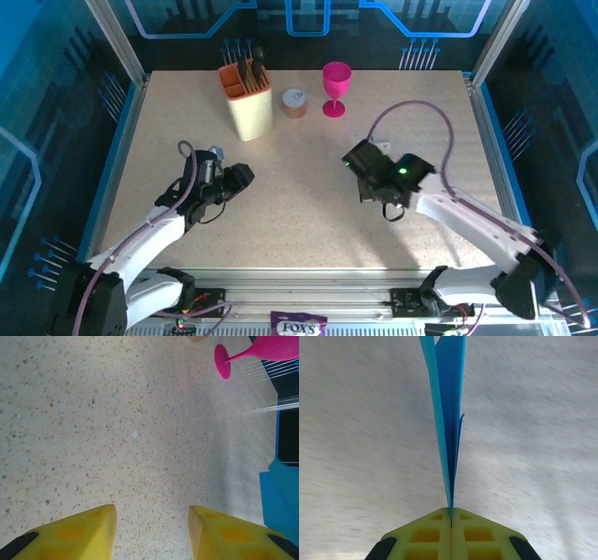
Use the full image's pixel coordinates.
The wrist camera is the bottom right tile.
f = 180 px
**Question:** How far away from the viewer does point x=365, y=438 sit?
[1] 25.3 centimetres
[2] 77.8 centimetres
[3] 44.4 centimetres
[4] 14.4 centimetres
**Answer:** 1

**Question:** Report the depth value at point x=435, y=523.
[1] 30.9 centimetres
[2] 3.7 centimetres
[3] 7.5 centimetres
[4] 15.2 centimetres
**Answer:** 3

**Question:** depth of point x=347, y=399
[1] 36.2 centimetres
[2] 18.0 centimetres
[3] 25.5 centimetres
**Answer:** 3

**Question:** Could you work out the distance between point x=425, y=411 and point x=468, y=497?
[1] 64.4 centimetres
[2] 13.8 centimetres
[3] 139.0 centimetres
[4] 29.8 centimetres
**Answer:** 2

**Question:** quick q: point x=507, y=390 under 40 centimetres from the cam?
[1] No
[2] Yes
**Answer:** 2

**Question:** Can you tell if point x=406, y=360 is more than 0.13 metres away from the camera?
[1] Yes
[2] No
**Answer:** 1

